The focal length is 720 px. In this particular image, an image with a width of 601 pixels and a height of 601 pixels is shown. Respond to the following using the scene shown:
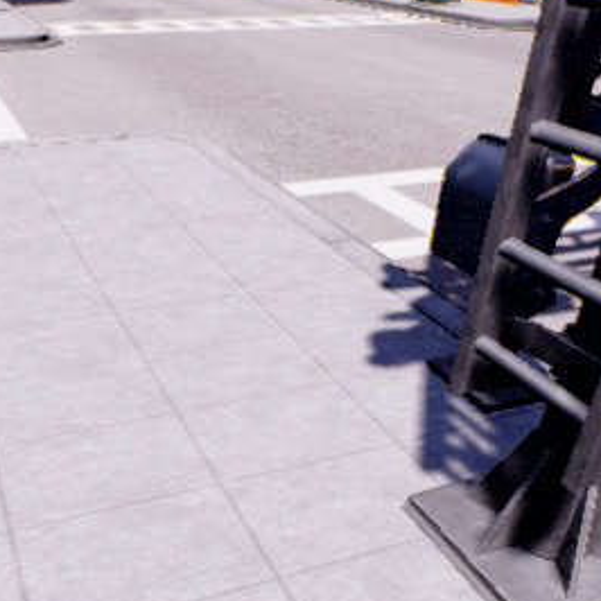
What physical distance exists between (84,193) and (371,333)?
15.1 ft

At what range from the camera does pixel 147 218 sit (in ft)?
27.4

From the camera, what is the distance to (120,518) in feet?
12.6

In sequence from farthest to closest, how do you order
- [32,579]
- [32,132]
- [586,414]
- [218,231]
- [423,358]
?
[32,132] > [218,231] > [423,358] > [32,579] > [586,414]

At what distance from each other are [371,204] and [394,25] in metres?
20.2

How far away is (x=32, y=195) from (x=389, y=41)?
1805 cm

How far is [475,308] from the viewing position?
3502 mm

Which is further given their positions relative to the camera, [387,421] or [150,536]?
[387,421]

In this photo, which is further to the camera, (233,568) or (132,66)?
(132,66)

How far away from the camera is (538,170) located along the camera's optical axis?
10.8 ft

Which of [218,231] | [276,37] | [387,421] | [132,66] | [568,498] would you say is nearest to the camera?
[568,498]

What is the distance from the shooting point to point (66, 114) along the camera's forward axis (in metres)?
14.0

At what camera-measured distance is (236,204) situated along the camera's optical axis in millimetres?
8954

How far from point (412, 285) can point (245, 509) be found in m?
3.55

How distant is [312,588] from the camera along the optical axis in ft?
11.5

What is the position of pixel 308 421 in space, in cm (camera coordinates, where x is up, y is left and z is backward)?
(-84, -4, -490)

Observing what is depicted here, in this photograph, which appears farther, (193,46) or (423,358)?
(193,46)

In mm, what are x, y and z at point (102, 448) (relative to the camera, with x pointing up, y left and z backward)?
(-949, 1270, -4412)

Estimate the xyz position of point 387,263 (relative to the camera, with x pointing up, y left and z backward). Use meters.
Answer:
(0.30, -0.81, -7.51)

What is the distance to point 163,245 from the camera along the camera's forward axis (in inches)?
301

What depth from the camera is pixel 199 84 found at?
17172 millimetres

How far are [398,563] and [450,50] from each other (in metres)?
21.6

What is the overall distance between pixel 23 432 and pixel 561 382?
319 centimetres
